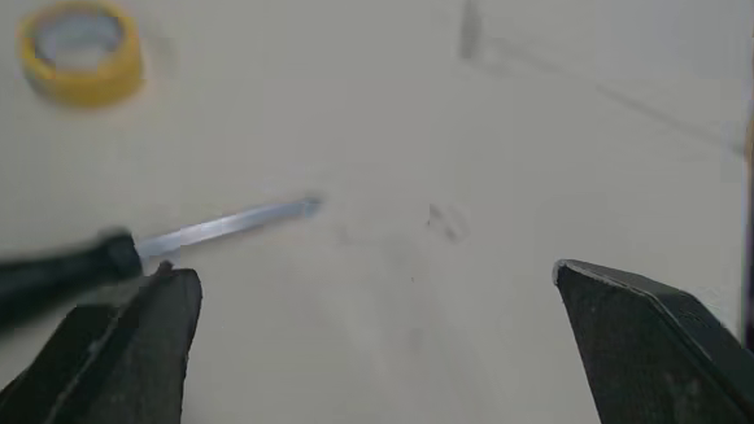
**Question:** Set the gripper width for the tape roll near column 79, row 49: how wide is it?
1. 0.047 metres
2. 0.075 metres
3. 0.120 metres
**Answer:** 1.

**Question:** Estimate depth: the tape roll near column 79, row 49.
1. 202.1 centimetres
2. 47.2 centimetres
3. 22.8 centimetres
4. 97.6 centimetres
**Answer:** 3.

